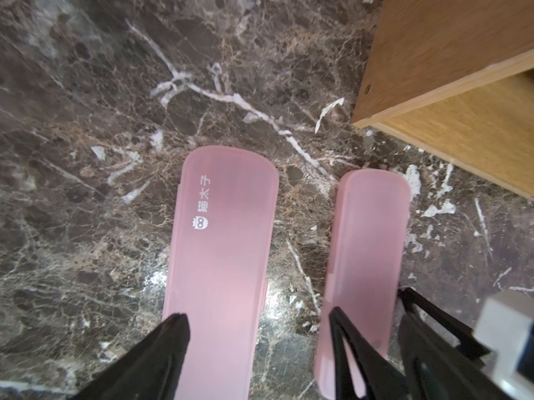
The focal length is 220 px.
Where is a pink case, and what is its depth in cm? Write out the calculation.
Position in the image: (221, 239)
Opposite edges: (168, 269), (265, 281)
Apparent size = √((265 - 168)² + (281 - 269)²) = 98 px
Real size ≈ 7.5 cm
Distance from the camera = focal length × real size / apparent size = 220 × 7.5 / 98 = 16.8 cm
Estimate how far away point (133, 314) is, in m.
0.18
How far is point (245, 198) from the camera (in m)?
0.18
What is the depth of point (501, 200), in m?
0.28
